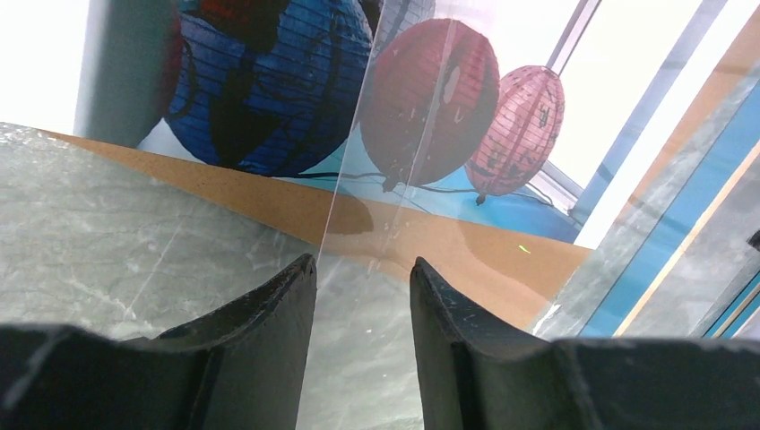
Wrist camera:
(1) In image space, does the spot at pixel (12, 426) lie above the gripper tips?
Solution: No
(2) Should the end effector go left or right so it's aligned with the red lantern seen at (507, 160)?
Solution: Right
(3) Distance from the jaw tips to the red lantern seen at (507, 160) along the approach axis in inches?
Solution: 2 inches
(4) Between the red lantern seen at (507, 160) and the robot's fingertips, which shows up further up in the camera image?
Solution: The red lantern seen at (507, 160)
